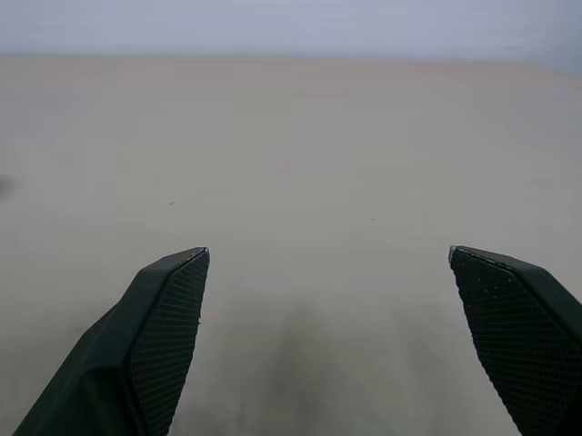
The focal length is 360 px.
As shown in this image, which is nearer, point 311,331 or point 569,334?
point 569,334

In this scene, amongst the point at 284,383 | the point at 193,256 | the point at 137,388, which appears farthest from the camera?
the point at 284,383

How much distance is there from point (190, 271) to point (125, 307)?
22 millimetres

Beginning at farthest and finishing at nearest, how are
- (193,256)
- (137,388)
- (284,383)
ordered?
(284,383)
(193,256)
(137,388)

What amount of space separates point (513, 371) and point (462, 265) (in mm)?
29

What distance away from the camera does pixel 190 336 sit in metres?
0.09

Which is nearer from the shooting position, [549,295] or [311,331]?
[549,295]

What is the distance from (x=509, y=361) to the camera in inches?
3.00

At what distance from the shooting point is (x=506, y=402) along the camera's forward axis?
7.7 centimetres

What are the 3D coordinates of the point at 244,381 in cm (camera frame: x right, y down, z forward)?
(-1.5, 5.8, 12.7)

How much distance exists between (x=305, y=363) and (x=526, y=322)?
0.08 metres

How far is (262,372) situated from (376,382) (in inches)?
1.60

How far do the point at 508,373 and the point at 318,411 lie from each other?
66 mm

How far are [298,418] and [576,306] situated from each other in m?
0.09

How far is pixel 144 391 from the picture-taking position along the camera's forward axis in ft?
0.20

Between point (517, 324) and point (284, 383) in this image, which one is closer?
point (517, 324)

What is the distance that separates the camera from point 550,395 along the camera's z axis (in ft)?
0.21

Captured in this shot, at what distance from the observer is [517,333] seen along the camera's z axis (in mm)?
73

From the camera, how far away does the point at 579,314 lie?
64mm

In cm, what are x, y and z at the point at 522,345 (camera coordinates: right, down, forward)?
(4.8, 2.6, 7.2)

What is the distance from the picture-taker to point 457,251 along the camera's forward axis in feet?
0.32

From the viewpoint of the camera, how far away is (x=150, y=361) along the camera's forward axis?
64mm

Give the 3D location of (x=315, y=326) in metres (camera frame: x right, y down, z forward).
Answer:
(0.011, 0.043, 0.142)
